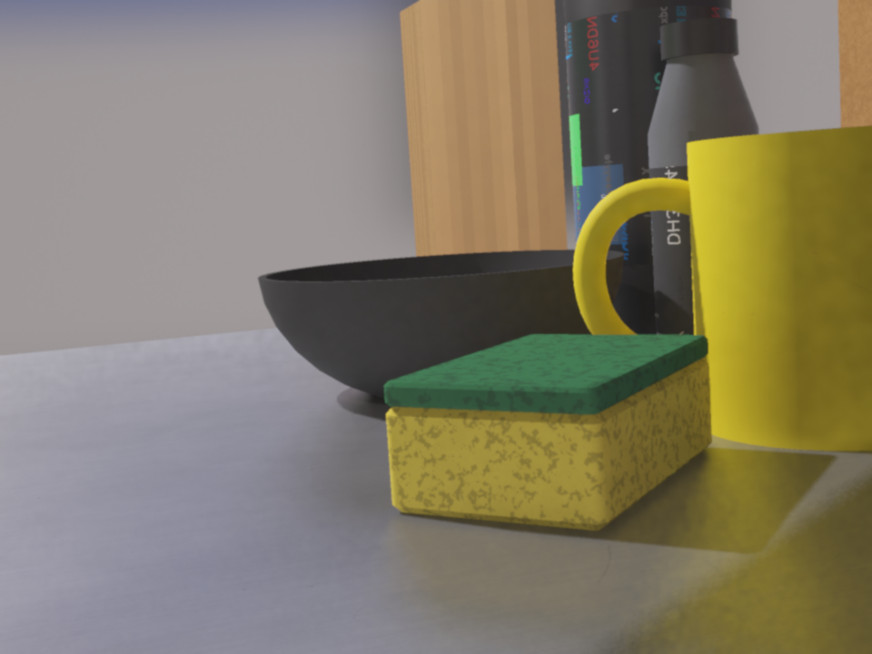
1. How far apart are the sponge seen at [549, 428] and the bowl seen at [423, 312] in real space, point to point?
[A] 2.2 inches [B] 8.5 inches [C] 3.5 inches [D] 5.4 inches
[D]
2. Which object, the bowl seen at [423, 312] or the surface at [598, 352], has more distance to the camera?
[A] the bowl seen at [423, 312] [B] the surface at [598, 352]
[A]
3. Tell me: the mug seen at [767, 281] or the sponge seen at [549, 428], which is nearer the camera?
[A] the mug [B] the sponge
[B]
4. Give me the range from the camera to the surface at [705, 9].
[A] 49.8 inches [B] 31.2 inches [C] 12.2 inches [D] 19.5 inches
[D]
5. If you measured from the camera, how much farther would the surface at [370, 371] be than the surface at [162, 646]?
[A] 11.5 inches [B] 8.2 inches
[B]
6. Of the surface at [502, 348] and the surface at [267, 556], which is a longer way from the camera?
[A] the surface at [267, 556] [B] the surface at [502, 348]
[B]
